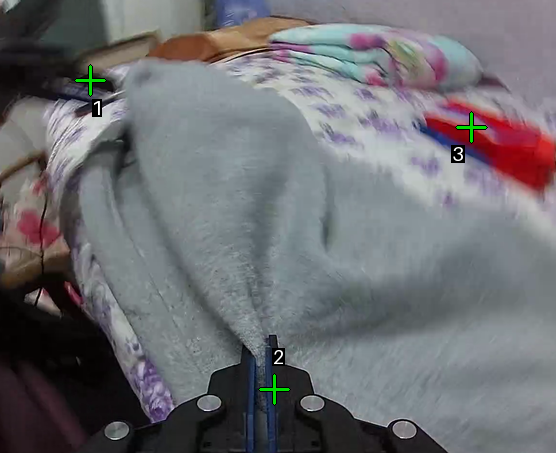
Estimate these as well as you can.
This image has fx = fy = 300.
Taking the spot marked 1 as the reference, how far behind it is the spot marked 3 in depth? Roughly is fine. Roughly 16 centimeters.
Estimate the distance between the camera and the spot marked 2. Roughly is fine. Looks like 8 centimeters.
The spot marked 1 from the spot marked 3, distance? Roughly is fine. 46 centimeters
